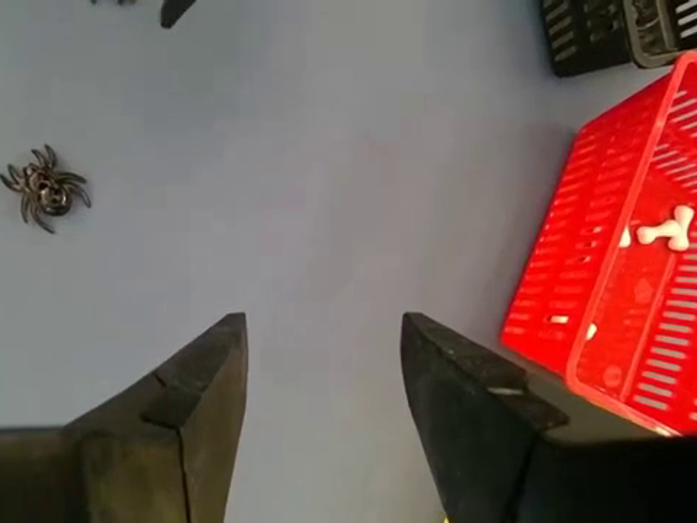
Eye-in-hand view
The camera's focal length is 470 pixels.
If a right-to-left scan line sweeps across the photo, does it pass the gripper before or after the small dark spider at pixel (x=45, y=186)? before
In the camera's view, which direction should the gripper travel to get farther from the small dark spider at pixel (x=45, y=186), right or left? right
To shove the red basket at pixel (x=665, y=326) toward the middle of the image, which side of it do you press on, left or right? right
